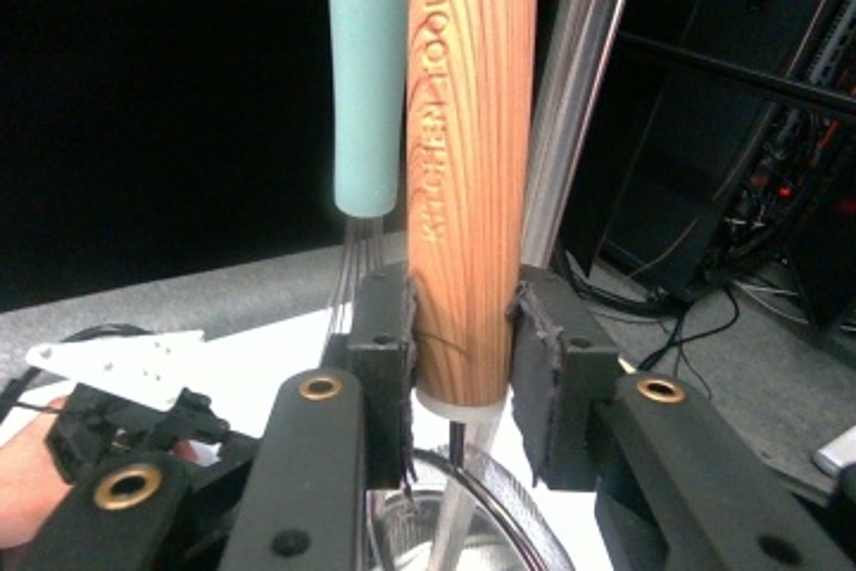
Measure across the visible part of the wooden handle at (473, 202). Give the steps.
Real size ~ 2.0 cm
Endpoints: (411, 200), (522, 204)
Apparent size = sqrt((522 - 411)**2 + (204 - 200)**2) = 111 px
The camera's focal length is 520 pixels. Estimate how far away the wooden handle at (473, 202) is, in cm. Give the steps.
Depth = focal length * real size / apparent size = 520 * 2.0 / 111 = 9.4 cm
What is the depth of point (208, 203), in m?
1.25
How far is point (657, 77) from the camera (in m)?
1.17
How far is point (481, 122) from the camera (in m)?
0.09
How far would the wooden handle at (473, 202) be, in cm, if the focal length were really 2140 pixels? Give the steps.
Depth = focal length * real size / apparent size = 2140 * 2.0 / 111 = 38.6 cm
